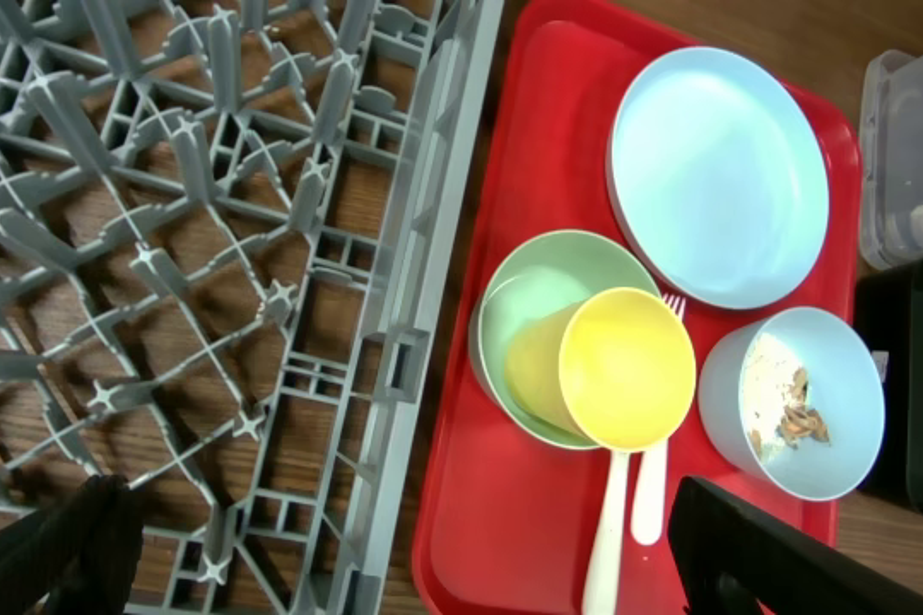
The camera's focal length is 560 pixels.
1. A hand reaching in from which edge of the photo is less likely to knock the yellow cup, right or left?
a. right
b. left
b.
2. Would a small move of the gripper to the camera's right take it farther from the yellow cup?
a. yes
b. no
b.
